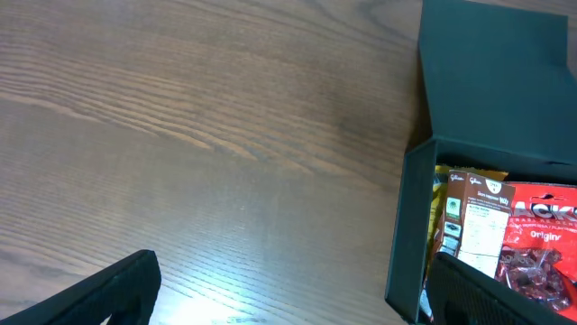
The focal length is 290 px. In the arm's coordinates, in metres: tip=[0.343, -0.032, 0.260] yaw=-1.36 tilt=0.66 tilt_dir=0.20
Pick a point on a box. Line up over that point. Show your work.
Box: pixel (501, 86)
Spot straight below the gripper: (288, 235)
Error right in the picture ≈ 0.261 m
Error up in the picture ≈ 0.180 m
Picture right, in the arm's axes = (cos(yaw), sin(yaw)) = (cos(-1.36), sin(-1.36)) = (0.209, -0.978)
Picture up, in the arm's axes = (-sin(yaw), cos(yaw)) = (0.978, 0.209)
Move = error right × picture right + error up × picture up = 0.261 × (0.209, -0.978) + 0.180 × (0.978, 0.209) = (0.231, -0.218) m
New position = tip + move = (0.343, -0.032) + (0.231, -0.218) = (0.574, -0.250) m
Distance to move = √(0.231² + (-0.218)²) = 0.318 m
Lined up before the move (within 0.02 m)? 0.318 ≥ 0.02, so no
